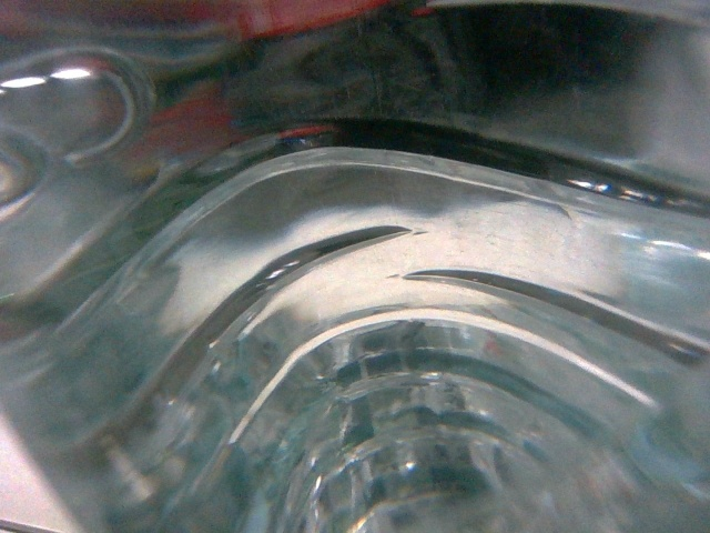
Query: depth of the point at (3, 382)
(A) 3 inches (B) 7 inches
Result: B
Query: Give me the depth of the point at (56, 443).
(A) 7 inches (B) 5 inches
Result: A
